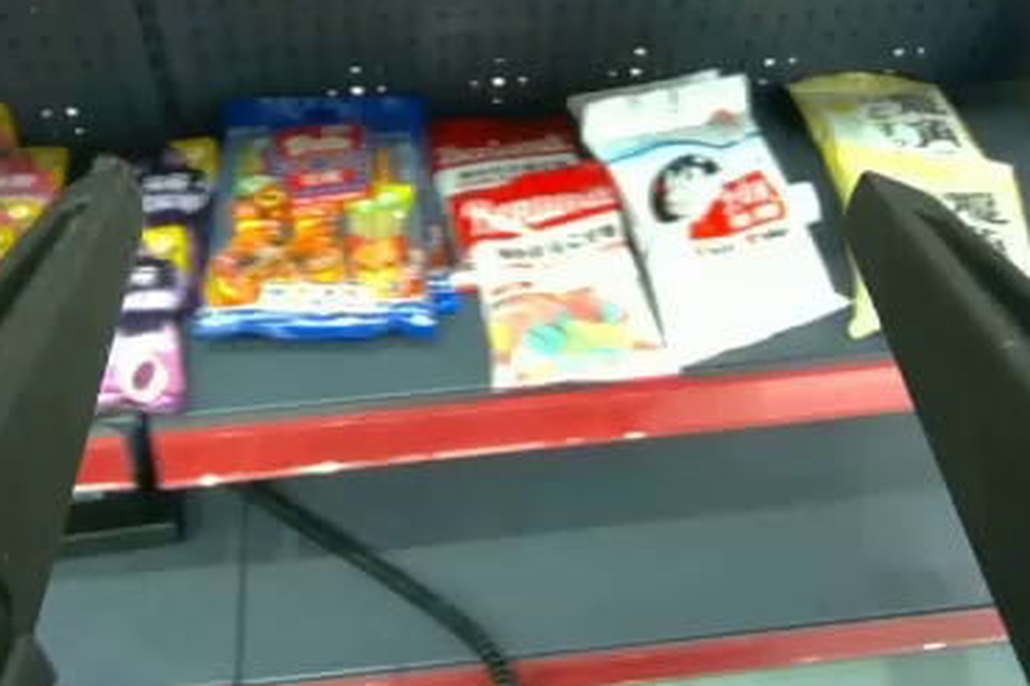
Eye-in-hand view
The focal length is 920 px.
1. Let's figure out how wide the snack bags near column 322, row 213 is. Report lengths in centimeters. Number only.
16.2
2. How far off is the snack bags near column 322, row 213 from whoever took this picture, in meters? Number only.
0.667
